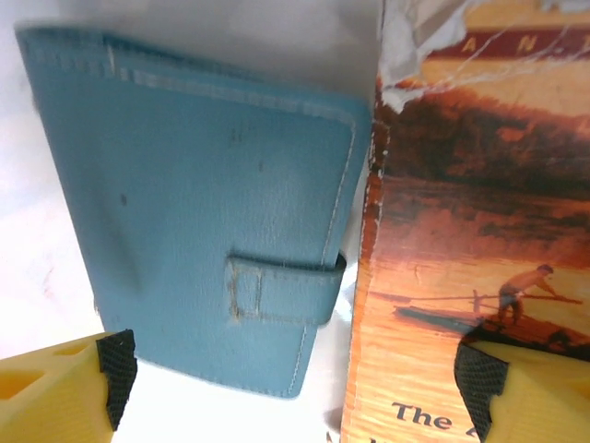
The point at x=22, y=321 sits 0.182 m from the camera.
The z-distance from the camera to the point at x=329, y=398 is 0.144 m.
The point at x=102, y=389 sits 0.080 m from the camera.
